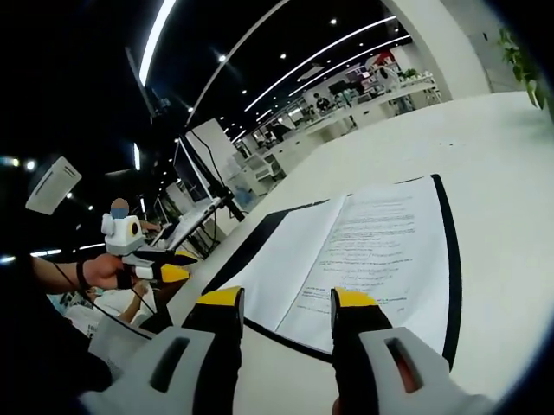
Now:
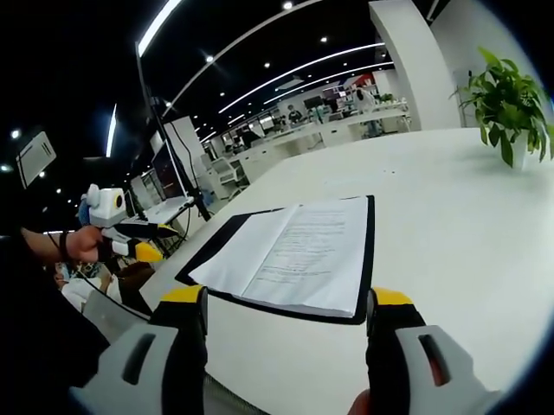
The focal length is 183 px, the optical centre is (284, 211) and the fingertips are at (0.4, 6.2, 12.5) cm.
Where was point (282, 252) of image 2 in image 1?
[332, 265]
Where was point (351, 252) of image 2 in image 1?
[432, 258]
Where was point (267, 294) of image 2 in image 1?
[312, 331]
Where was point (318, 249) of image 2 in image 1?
[382, 257]
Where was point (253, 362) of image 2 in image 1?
out of view
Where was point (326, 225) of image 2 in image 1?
[389, 220]
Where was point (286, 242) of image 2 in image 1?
[337, 249]
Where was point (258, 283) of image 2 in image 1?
[300, 312]
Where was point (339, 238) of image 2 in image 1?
[410, 237]
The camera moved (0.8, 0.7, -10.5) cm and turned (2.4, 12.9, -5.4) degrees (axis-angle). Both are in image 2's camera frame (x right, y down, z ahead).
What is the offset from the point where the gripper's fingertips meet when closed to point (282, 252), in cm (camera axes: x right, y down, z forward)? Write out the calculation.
In image 1: (332, 265)
Lens distortion: small
Without the rotation = (332, 265) rotated by (-2.4, -12.9, 5.4) degrees = (285, 274)
Parallax in y = 274 - 252 = 22 px
Pixels from centre = 274 - 211 = 63 px
Depth = (focal length * move down - pixels from centre * move ahead) / parallax = (183 * 0.7 - 63 * (-10.5)) / 22 = (128.1 - (-661.5)) / 22 = 789.6 / 22 = 35.9 cm
Right of the camera ~ -0.3 cm
Down from the camera ~ 8.3 cm
Offset = (right, down, depth) - fingertips = (-0.3, 8.3, 35.9) - (0.4, 6.2, 12.5) = (-0.7, 2.1, 23.4) cm
If I closed now, would that point be between the fingertips? no
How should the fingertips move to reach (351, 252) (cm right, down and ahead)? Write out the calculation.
In image 1: (432, 258)
Lens distortion: too large to triangulate
Depth ~ 27.8 cm
Right of the camera ~ 11.0 cm
Down from the camera ~ 6.6 cm
Offset = (right, down, depth) - fingertips = (11.0, 6.6, 27.8) - (0.4, 6.2, 12.5) = (10.6, 0.4, 15.3) cm
If I closed now, would that point be between the fingertips? no
